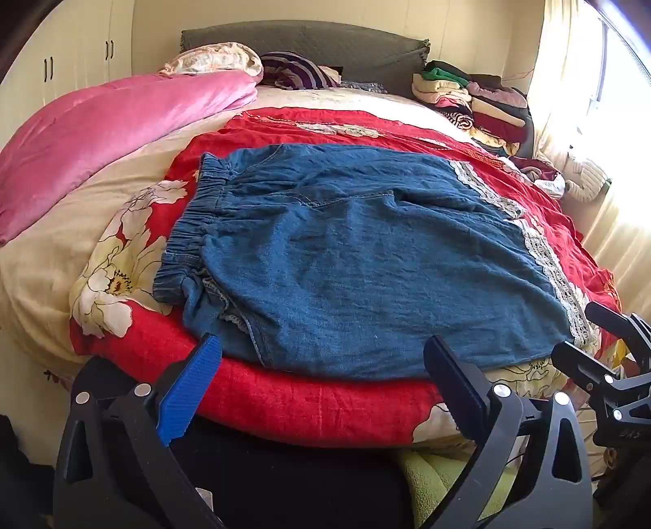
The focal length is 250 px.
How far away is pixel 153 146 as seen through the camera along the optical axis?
0.442 metres

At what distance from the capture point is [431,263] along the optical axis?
0.751ft

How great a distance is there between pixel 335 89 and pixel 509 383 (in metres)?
1.678

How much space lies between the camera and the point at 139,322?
13.9 cm

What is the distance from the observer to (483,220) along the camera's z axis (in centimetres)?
28.6

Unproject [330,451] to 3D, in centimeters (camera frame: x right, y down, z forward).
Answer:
(0.5, 12.6, 14.0)

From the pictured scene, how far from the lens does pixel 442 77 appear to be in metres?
1.264

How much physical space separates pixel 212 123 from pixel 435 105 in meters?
1.546

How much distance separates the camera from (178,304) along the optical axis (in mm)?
166

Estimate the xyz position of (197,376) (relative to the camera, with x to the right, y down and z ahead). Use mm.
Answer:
(-48, 41, 80)

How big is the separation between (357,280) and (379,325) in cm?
4.3

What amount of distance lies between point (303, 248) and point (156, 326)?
13.7 centimetres

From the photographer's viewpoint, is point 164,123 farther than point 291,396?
Yes

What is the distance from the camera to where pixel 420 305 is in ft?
0.659

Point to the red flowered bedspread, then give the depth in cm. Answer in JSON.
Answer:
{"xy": [309, 402], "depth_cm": 14.7}

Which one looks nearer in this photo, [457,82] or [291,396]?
[291,396]

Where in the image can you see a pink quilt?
[106,134]

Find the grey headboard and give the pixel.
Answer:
[309, 44]

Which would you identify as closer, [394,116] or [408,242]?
[408,242]

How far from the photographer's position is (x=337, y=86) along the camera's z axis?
1371mm
